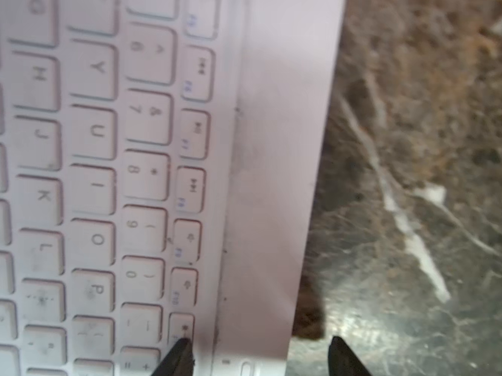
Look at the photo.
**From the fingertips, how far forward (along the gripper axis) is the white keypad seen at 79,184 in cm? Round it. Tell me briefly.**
Around 1 centimetre forward.

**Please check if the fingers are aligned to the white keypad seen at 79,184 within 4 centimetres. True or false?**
false

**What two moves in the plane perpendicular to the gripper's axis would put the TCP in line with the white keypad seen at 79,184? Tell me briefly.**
It's 5.5 centimetres to the left and 5.9 centimetres up.

